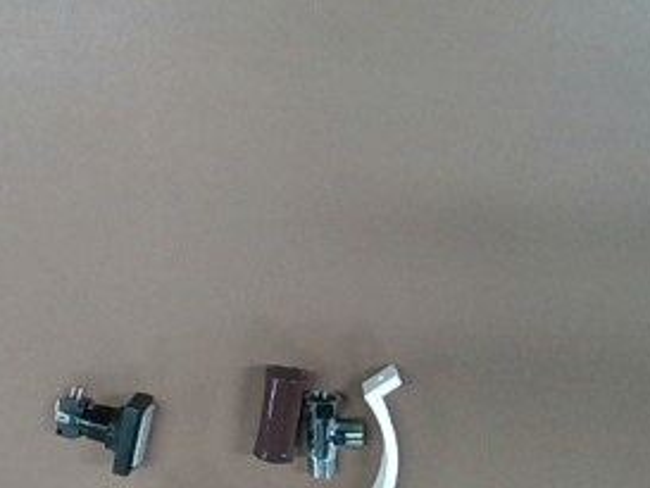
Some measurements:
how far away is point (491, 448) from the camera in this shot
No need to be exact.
Maybe 66 cm.
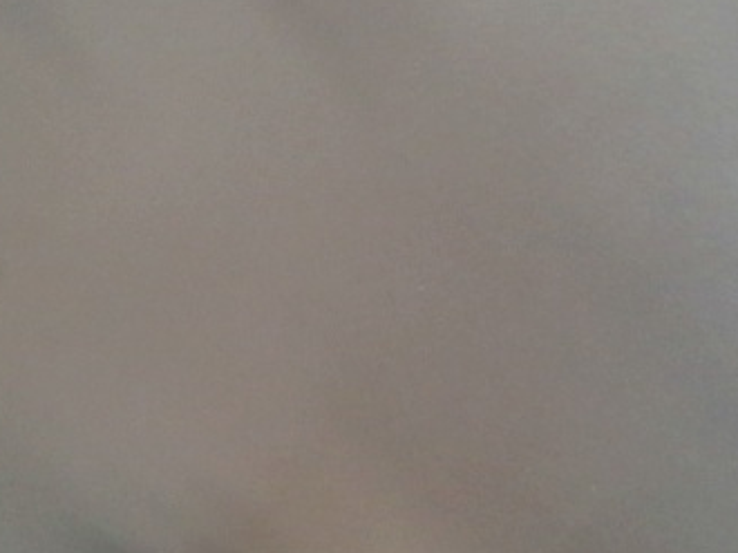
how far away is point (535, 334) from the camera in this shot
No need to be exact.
Maybe 34 cm.
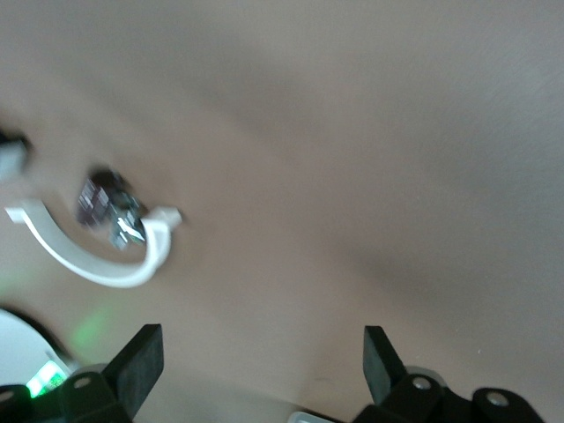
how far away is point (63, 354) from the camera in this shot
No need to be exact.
Maybe 55 cm.
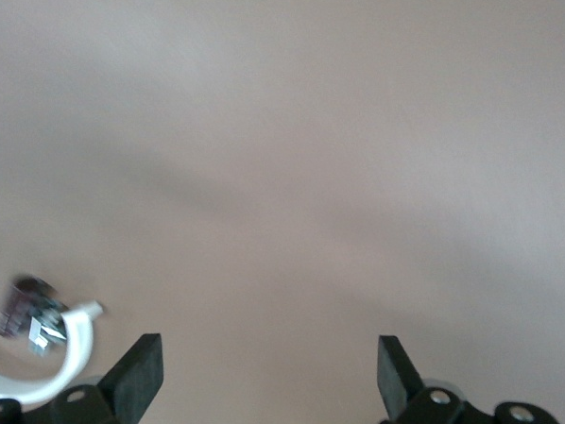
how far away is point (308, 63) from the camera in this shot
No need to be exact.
Maybe 34 cm.
